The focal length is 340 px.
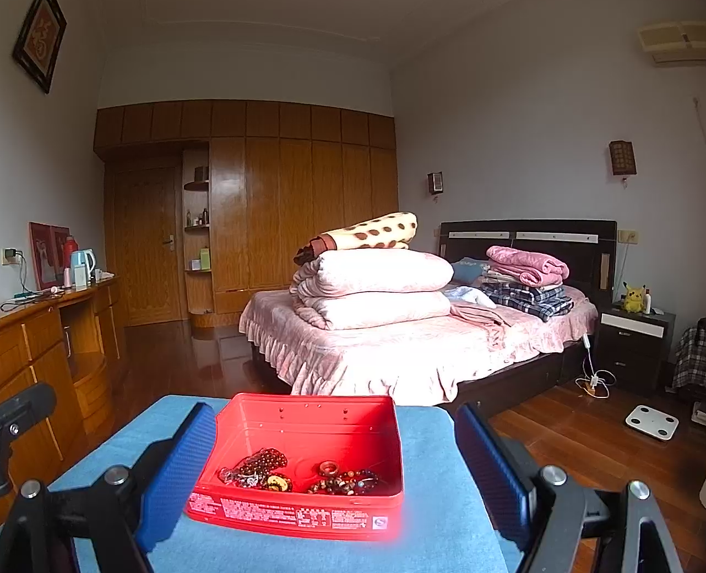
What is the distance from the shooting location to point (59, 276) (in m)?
1.80

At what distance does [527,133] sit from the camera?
94.78 inches

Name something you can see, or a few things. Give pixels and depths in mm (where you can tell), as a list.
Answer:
- red tin box [279, 514]: 276 mm
- dark bead strand [351, 481]

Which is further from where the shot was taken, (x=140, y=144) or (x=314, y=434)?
(x=140, y=144)

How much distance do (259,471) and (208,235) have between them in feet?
11.08

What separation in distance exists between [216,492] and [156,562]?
11.1cm

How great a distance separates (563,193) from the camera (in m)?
2.20

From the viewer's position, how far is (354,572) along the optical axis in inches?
9.19

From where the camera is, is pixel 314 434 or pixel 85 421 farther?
pixel 85 421

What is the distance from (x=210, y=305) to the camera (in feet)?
11.54

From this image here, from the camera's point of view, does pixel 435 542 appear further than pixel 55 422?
No

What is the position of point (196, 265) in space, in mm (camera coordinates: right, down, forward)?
(-1683, -258, 3387)

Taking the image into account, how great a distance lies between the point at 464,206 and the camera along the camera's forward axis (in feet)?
10.52

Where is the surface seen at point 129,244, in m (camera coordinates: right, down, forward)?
(-2.615, -0.554, 3.346)

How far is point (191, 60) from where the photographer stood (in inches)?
116.01

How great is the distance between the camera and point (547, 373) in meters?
1.60

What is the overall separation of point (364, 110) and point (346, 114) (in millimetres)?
282

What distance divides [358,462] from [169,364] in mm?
2419
